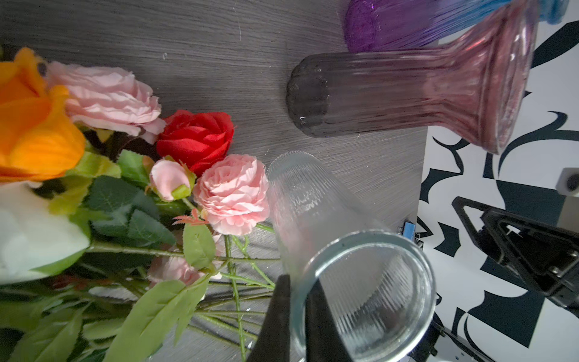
<question>Pixel x=298, y=29 is how far from pixel x=64, y=113, in meters? No need to be exact.</question>
<answer>0.25 metres</answer>
<question>Can you tell how much farther the camera is from pixel x=298, y=29 than from pixel x=358, y=89, in meters? No need to be exact.</question>
<answer>0.07 metres</answer>
<question>Would you say pixel x=409, y=164 lies more than 1 metre from where the camera is? Answer yes or no.</question>
<answer>No</answer>
